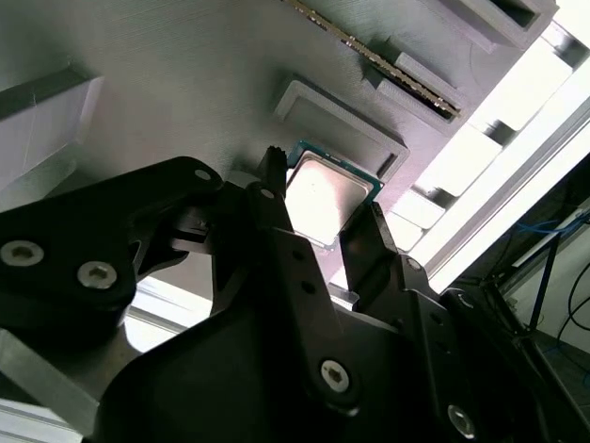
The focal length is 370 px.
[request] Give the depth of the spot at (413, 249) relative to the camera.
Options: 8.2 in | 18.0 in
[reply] 8.2 in
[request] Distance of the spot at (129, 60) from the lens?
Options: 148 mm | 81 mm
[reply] 148 mm
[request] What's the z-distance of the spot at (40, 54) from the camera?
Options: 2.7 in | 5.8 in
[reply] 5.8 in
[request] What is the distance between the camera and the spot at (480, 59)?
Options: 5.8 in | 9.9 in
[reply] 5.8 in
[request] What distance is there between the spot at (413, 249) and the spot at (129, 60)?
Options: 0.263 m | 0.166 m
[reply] 0.166 m
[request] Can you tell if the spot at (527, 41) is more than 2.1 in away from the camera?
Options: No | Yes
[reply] Yes
